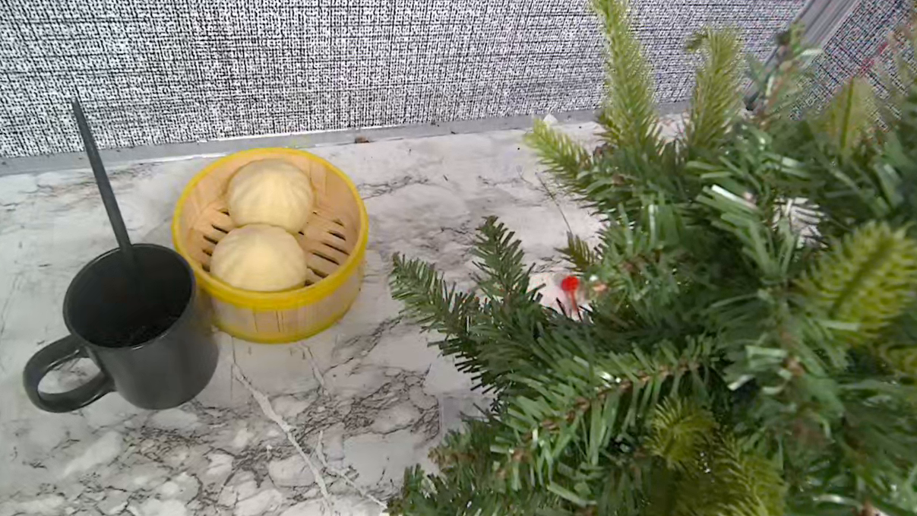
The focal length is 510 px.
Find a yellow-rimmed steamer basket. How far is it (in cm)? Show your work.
Location: (290, 315)
Edges: (230, 155), (325, 327)
Size in pixels = sqrt((325 - 230)^2 + (327 - 155)^2) = 196 px
Real size ≈ 17.3 cm
Distance from the camera = focal length * real size / size in pixels = 510 * 17.3 / 196 = 45.0 cm
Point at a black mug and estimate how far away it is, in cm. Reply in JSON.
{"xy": [138, 318], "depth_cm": 39.1}
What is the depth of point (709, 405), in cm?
19.4
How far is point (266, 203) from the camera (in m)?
0.438
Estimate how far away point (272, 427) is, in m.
0.402
